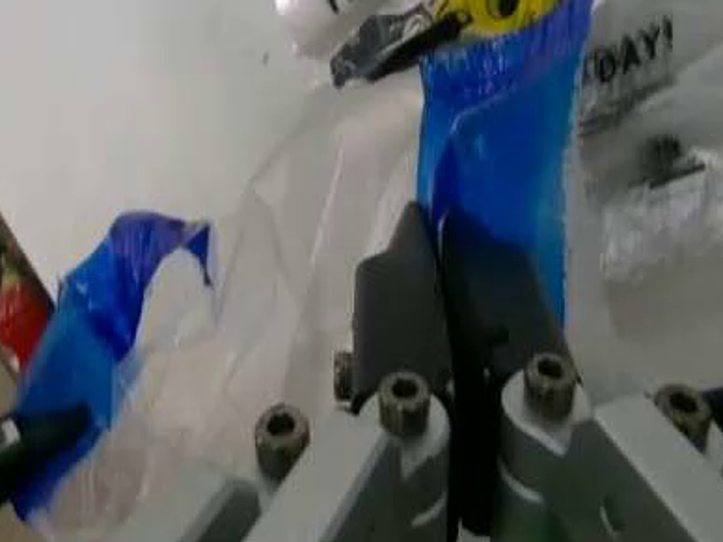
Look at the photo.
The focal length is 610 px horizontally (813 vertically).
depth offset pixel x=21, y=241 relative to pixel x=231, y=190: 202 mm
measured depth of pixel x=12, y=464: 281 mm
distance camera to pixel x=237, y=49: 606 mm
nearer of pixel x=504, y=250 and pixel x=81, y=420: pixel x=504, y=250
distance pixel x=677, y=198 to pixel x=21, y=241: 859 mm
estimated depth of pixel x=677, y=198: 417 mm
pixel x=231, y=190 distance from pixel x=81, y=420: 403 mm
